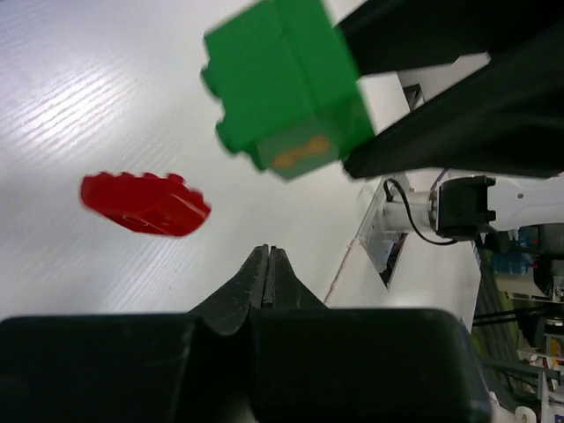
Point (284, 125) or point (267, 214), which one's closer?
Point (284, 125)
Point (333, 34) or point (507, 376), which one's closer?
Point (333, 34)
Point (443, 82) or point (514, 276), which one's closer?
Point (443, 82)
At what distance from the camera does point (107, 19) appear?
25.7 cm
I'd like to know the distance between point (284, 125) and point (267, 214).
30.5 cm
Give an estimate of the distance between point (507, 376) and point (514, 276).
167.2 cm
